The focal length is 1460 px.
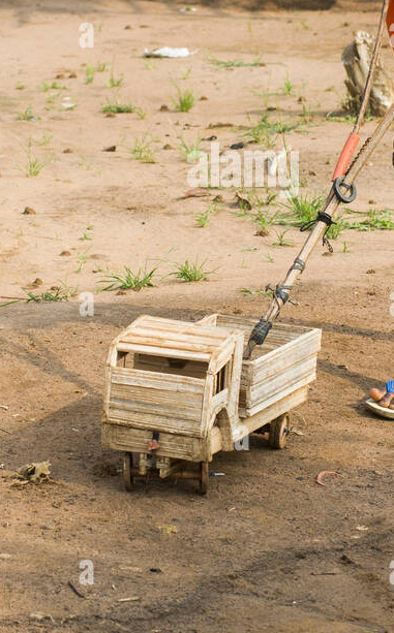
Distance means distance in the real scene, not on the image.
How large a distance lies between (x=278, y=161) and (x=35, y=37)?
130 inches

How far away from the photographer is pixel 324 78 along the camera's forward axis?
27.2 ft

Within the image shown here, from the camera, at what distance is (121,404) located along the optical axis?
12.2 ft

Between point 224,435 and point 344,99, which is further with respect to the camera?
point 344,99

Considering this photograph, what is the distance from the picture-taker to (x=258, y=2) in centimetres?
1042

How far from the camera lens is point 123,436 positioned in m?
3.75

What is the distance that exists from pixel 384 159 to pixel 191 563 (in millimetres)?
3813

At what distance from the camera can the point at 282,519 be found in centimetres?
371

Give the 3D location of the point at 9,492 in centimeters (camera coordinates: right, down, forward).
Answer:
(-49, 45, 384)

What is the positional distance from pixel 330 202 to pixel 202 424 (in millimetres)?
734

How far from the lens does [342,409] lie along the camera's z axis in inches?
170

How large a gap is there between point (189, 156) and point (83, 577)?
3708 mm

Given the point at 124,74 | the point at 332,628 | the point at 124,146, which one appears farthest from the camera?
the point at 124,74

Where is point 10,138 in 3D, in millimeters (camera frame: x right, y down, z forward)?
(-927, -886, 7252)

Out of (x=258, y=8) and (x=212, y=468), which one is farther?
(x=258, y=8)

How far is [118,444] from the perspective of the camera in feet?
12.3

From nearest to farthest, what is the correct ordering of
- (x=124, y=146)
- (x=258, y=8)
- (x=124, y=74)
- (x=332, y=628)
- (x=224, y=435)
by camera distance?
1. (x=332, y=628)
2. (x=224, y=435)
3. (x=124, y=146)
4. (x=124, y=74)
5. (x=258, y=8)

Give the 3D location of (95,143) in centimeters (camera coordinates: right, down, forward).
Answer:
(-50, -86, 717)

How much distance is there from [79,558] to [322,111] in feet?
14.7

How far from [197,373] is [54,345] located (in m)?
0.91

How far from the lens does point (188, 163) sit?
22.3ft

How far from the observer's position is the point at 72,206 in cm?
627
